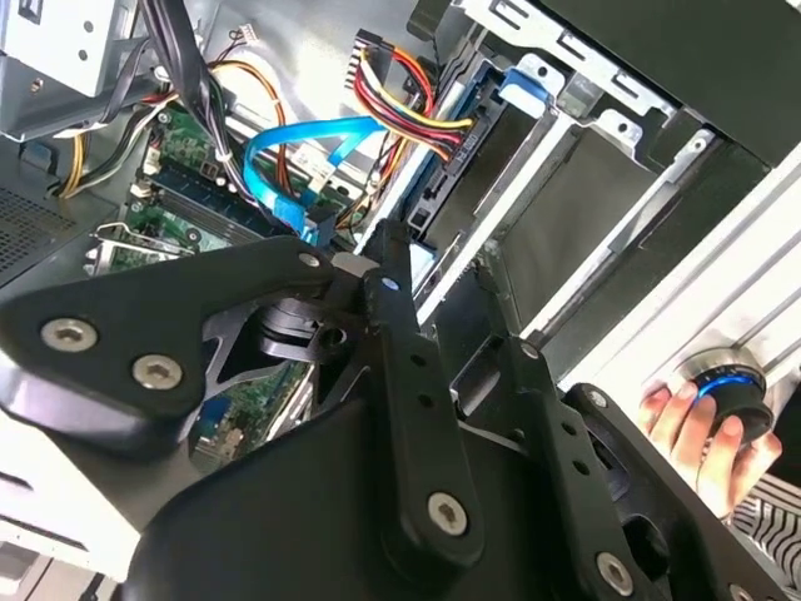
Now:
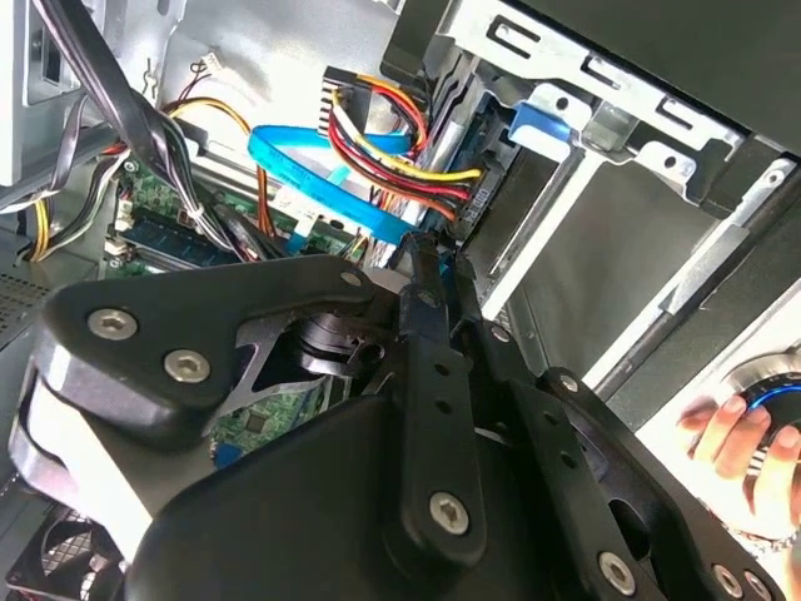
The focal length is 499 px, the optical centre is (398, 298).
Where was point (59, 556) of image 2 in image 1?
hidden
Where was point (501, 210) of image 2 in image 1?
[487, 156]
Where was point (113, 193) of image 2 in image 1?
[144, 141]
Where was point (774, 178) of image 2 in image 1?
[698, 145]
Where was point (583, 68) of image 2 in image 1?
[559, 41]
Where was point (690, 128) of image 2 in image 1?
[636, 97]
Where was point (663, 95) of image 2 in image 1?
[617, 69]
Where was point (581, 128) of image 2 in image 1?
[556, 93]
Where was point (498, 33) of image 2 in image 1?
[498, 8]
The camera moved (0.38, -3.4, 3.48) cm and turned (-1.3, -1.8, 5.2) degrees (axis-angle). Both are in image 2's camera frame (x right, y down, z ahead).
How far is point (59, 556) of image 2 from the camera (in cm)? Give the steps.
In image 1: hidden, so can't triangulate
Depth by eye ≈ 31.7 cm
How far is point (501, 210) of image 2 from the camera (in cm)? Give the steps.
In image 1: (487, 156)
Lens distortion: small
Without the rotation = (487, 156) rotated by (1.3, 1.8, -5.2) degrees = (490, 135)
Disparity in y = 135 − 210 = -75 px
Pixels from centre = 135 − 298 = -163 px
Depth = (focal length × move down − pixels from centre × move ahead) ÷ disparity = (499 × (-3.4) − (-163) × 3.48) ÷ (-75) = (-1696.6 − (-567.24)) ÷ (-75) = -1129.36 ÷ (-75) = 15.1 cm
